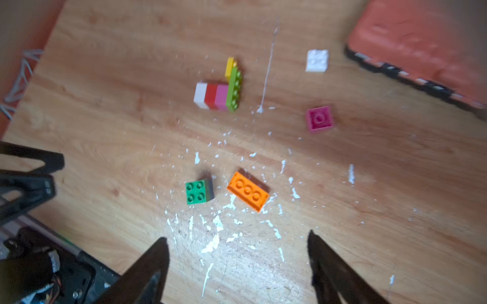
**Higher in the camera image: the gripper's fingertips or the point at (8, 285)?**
In the camera image, the gripper's fingertips appear higher than the point at (8, 285).

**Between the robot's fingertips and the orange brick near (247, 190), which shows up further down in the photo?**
In the photo, the robot's fingertips appear further down.

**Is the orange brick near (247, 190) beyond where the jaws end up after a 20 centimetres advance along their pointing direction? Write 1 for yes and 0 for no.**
0

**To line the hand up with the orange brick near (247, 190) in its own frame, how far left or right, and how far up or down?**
You'd move 14 millimetres right and 96 millimetres down.

